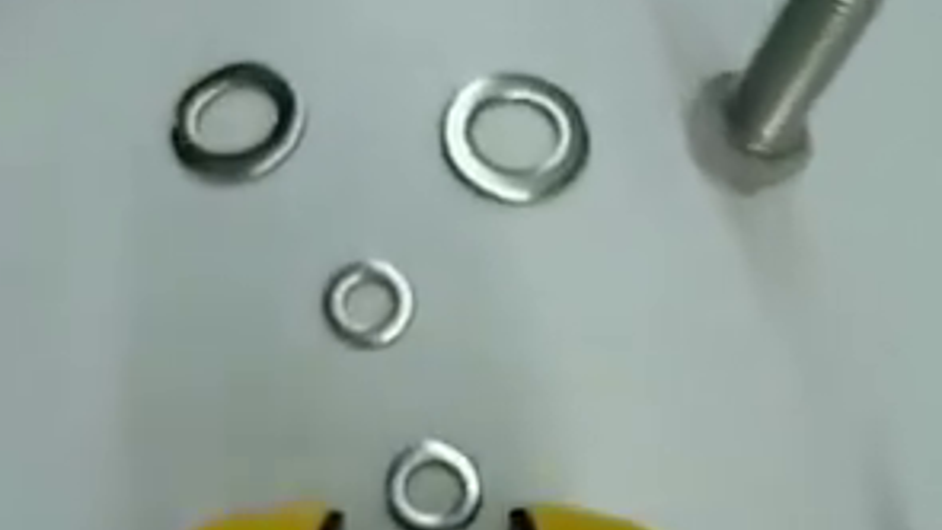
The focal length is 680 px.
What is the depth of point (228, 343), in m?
0.141
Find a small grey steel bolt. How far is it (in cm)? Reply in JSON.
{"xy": [748, 122], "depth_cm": 14.1}
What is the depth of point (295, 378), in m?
0.137
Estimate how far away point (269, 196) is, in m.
0.157
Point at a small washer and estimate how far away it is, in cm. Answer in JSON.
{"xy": [515, 186], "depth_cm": 15.4}
